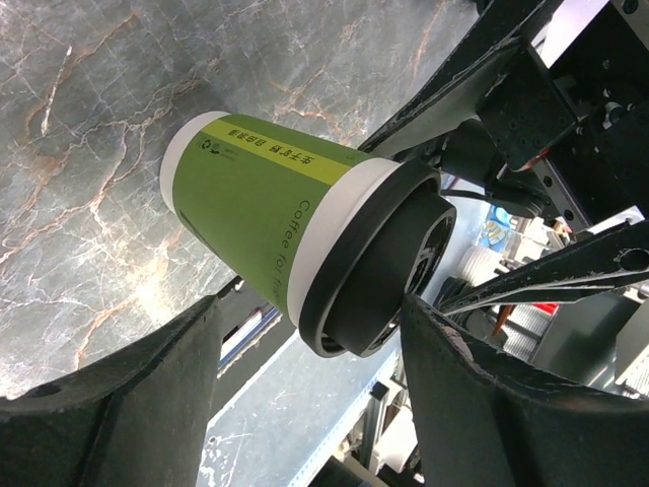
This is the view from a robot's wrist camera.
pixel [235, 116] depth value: 0.20 metres.
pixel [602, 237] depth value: 0.16 metres.
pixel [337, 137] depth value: 0.32 metres.
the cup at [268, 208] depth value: 0.16 metres.
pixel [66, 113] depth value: 0.16 metres.
